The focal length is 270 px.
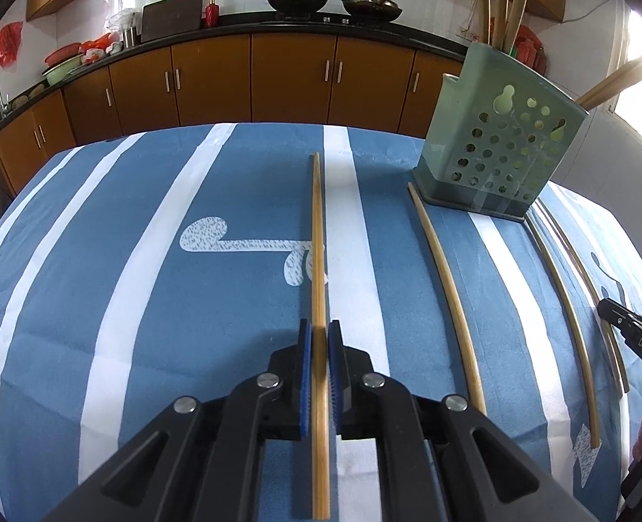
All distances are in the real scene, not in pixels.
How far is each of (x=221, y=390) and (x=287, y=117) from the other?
4.309 feet

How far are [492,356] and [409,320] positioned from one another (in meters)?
0.058

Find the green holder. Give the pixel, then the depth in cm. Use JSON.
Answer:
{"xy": [500, 127], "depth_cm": 15.0}

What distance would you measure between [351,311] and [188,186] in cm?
16.4

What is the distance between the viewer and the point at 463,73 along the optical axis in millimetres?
134

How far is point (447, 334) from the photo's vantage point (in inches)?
5.32

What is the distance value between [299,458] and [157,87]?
1457mm

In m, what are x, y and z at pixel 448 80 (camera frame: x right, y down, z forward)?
(0.099, -0.141, 0.156)

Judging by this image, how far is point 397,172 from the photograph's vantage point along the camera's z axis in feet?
0.786

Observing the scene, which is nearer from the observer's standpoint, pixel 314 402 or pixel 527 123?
pixel 314 402

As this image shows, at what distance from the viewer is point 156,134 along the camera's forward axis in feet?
0.863

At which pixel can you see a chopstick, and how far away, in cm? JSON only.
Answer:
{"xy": [318, 250], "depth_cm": 16.1}

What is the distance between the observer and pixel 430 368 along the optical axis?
0.122m

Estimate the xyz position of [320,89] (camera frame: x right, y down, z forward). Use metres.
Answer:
(-0.001, -0.801, 1.069)

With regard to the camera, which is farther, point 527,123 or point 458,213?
point 458,213

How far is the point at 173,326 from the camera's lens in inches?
4.80

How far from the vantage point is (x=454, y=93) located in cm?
15.3

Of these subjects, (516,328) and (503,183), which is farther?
(503,183)

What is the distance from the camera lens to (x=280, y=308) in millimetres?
137
